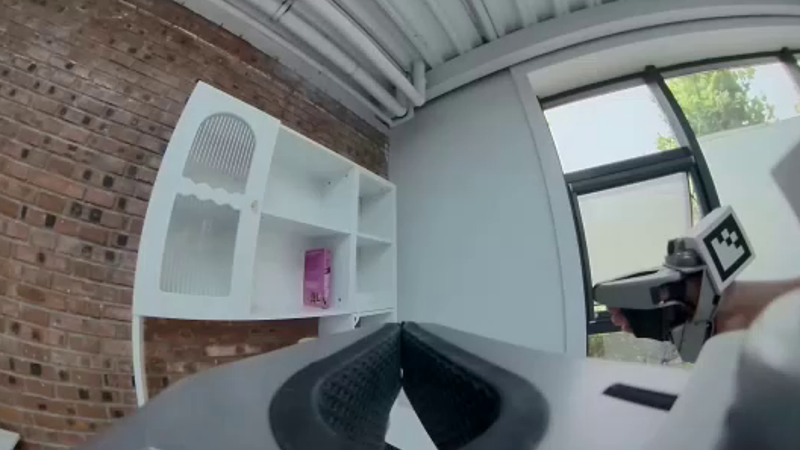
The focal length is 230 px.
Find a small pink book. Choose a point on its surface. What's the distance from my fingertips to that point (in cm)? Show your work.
Where the fingertips would meet: pixel (418, 323), depth ≈ 11.0 cm
Small pink book: pixel (317, 279), depth ≈ 89.5 cm
Ahead = object depth − fingertip depth = 89.5 − 11.0 = 78.5 cm
Right of the fingertips ≈ -36.0 cm
Down from the fingertips ≈ 19.8 cm
Total distance = √(ahead² + right² + down²) = √(78.5² + (-36.0)² + 19.8²) = 88.6 cm
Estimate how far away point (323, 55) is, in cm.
102.9
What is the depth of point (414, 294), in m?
1.39
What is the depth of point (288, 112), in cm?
107.7
